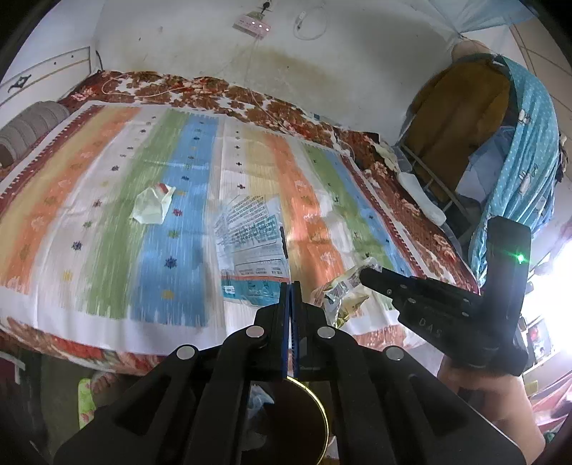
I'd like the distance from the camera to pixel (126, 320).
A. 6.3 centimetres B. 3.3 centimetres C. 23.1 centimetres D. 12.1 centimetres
C
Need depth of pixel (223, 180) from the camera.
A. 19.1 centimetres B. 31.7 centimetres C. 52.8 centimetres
C
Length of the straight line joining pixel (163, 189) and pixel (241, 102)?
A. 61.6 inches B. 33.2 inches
B
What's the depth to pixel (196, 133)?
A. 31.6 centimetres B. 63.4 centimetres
B
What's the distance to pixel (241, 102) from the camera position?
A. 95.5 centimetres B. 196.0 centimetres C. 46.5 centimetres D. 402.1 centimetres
A
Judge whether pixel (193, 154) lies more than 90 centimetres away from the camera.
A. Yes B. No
B
